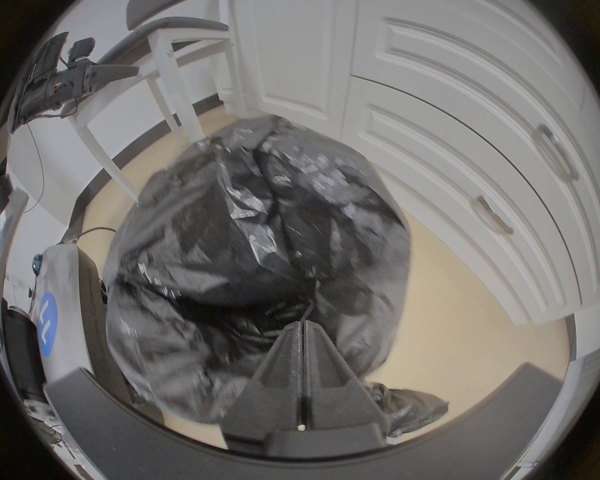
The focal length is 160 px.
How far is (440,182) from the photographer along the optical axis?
26.1 centimetres

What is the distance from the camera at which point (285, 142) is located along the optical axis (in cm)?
12.2

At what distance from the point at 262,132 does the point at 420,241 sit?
1.366ft

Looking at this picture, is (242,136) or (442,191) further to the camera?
(442,191)

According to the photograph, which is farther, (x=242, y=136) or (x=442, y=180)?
(x=442, y=180)

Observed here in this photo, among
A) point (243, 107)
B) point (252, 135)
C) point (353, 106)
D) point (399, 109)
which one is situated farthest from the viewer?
point (243, 107)

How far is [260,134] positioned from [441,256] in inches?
18.20

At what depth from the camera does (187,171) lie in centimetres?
13.4

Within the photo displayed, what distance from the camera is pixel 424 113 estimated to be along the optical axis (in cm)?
20.0

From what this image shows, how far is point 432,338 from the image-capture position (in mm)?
249

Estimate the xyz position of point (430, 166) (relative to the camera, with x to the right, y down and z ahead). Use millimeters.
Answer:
(268, -153, 260)

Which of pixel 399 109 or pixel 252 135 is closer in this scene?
pixel 252 135

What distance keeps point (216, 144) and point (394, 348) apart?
1.371 ft

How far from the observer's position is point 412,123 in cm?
22.9

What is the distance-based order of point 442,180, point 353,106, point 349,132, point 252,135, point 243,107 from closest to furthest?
point 252,135 < point 442,180 < point 353,106 < point 349,132 < point 243,107

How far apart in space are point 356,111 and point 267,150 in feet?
1.04

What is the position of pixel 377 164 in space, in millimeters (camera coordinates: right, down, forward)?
(193, -191, 362)

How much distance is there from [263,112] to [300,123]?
0.702ft

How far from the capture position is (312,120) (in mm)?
405

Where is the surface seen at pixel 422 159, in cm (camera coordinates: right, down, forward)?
(25.3, -16.7, 26.4)

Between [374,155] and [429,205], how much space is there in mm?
179

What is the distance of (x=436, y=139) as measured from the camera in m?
0.21

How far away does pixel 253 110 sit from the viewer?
55.2 cm
